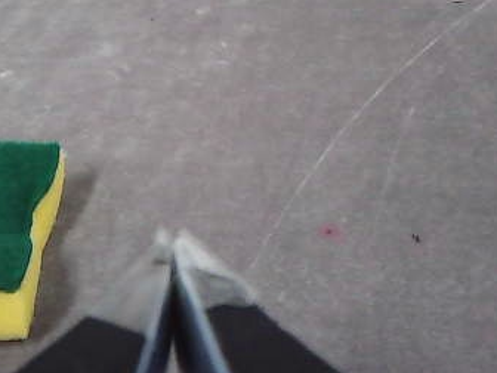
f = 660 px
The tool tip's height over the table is 12 centimetres.
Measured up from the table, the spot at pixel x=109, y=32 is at 0 centimetres.
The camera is 21 centimetres above the table.
